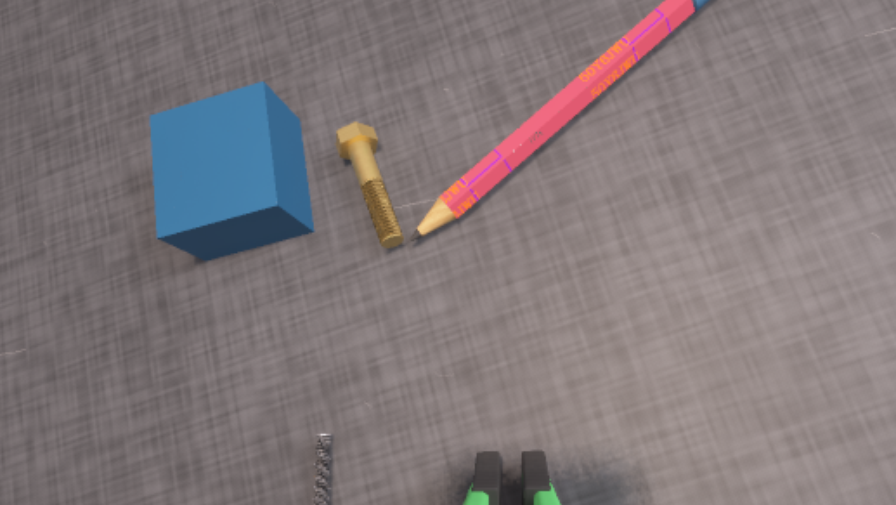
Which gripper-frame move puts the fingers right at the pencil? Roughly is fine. 1 inch to the right, 4 inches up, 1 inch forward
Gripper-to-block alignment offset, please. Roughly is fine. 3 inches to the left, 4 inches up
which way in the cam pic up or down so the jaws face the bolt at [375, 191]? up
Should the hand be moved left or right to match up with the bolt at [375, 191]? left
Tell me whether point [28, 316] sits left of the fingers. yes
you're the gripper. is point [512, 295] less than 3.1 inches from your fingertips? yes
